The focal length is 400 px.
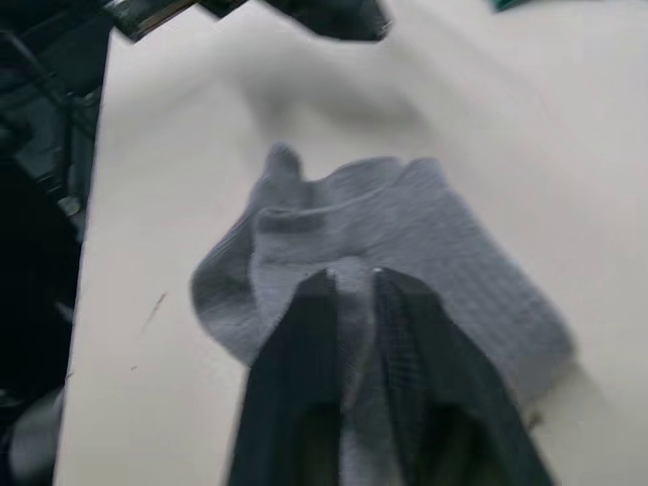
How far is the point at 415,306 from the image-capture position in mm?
76

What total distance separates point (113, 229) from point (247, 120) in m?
0.106

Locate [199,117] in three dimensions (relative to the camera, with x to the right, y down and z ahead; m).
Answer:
(-0.086, -0.086, 0.274)

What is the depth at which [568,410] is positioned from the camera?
0.117 m

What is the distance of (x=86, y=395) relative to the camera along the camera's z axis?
17.5 cm

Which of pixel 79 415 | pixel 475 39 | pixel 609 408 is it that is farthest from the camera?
pixel 475 39

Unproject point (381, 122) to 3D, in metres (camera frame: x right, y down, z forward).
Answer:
(0.032, -0.066, 0.219)

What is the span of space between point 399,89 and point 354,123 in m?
0.035

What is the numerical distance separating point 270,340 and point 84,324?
0.563 ft

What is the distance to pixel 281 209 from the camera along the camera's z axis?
137 mm

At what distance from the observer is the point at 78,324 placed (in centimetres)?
20.1

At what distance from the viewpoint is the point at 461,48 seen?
0.240m

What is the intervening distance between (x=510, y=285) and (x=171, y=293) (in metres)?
0.155

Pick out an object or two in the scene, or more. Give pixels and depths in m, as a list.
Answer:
- folded grey socks [405,252]: 0.121 m

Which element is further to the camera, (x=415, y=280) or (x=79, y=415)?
(x=79, y=415)

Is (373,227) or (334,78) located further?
(334,78)

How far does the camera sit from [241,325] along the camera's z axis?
12.2cm

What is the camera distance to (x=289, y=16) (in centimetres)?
17.0
